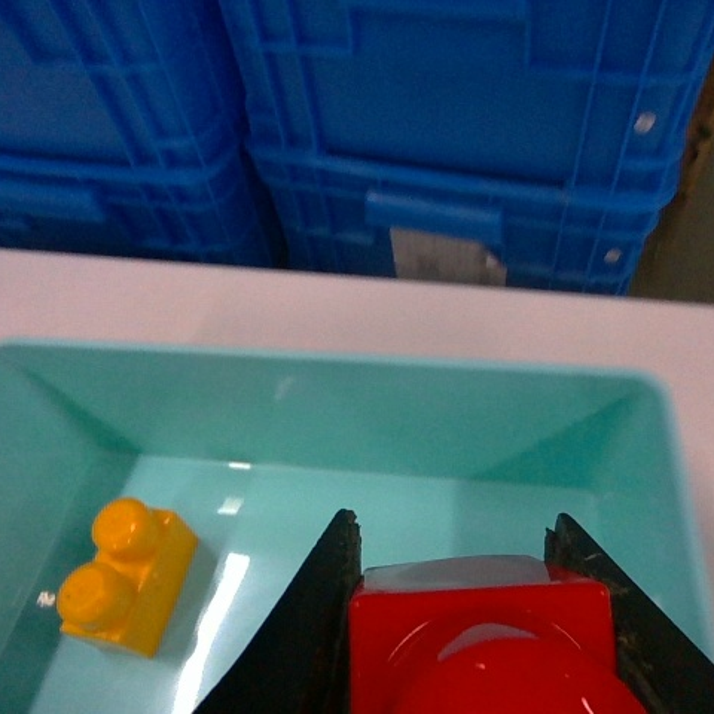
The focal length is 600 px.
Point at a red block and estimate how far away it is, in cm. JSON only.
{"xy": [485, 649], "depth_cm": 6.5}
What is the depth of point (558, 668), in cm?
6.3
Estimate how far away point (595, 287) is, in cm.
46.7
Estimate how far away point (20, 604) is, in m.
0.307
